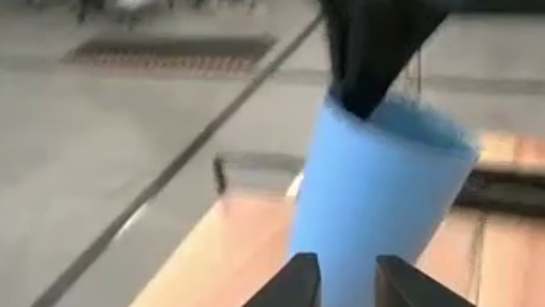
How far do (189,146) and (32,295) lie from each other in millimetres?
973

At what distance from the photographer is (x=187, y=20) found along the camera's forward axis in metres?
4.218

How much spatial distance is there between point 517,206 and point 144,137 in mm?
2276

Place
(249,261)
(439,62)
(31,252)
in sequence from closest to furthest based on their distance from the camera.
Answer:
(249,261) → (31,252) → (439,62)

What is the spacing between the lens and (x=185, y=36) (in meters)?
3.908

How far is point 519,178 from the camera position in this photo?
2.125 feet

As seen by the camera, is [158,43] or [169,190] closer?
[169,190]

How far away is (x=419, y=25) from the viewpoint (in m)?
0.267

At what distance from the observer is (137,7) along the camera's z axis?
440.9 centimetres

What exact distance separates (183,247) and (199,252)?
14 mm

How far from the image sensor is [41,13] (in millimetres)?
4851

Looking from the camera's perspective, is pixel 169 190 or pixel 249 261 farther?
pixel 169 190

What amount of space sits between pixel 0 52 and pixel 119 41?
0.871 meters

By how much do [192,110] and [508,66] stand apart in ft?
5.219

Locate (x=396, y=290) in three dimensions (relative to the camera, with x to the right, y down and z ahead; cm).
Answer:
(1.9, 2.1, 8.6)

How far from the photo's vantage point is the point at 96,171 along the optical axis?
8.211ft

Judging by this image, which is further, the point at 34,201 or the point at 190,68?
the point at 190,68

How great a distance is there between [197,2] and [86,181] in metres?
2.489

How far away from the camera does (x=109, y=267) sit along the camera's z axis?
75.52 inches

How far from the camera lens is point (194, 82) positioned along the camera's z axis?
10.584 feet

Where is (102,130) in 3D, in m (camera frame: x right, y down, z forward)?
(-0.832, -0.110, 2.854)

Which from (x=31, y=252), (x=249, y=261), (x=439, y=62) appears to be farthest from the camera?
(x=439, y=62)

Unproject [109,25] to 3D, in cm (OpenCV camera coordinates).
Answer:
(-121.6, -95.0, 438.4)
